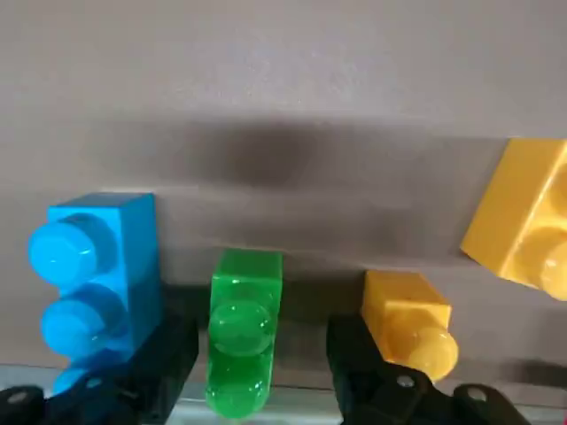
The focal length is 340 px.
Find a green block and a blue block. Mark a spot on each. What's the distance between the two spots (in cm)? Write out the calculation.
Green block: at (246, 282), depth ≈ 15.0 cm
Blue block: at (95, 250), depth ≈ 13.1 cm
Difference across the image ≈ 5.8 cm
Depth difference = 15.0 - 13.1 = 1.9 cm
Straight-line distance = √(difference across the image² + depth difference²) = √(5.8² + 1.9²) = 6.1 cm
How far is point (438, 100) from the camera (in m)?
0.17
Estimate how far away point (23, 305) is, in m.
0.19
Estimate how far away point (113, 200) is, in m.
0.16
